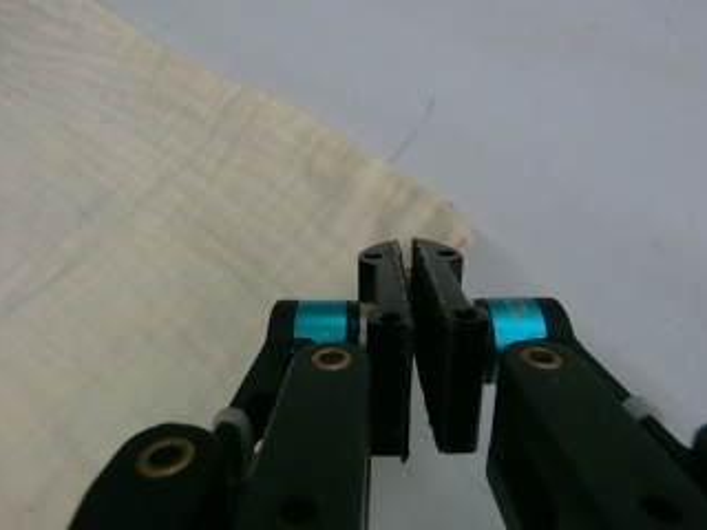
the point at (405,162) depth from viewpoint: 6.5in
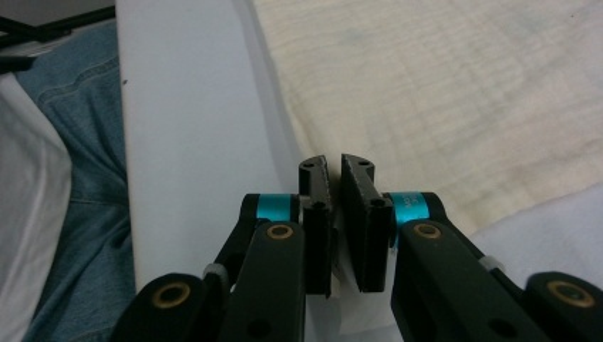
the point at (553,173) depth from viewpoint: 4.4in
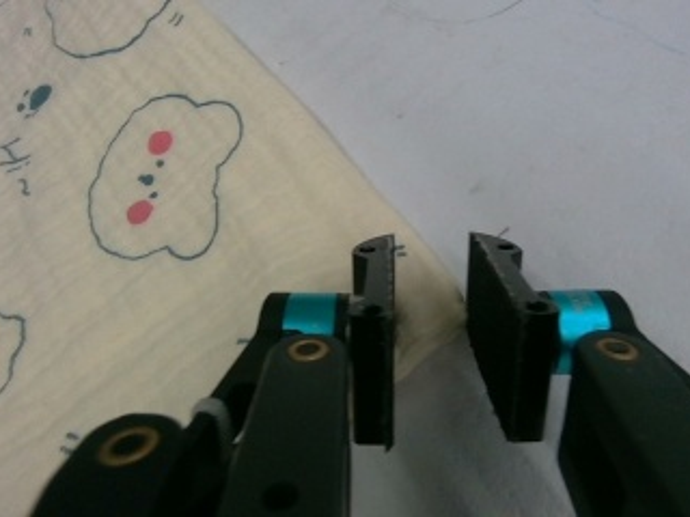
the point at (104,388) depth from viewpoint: 4.8in
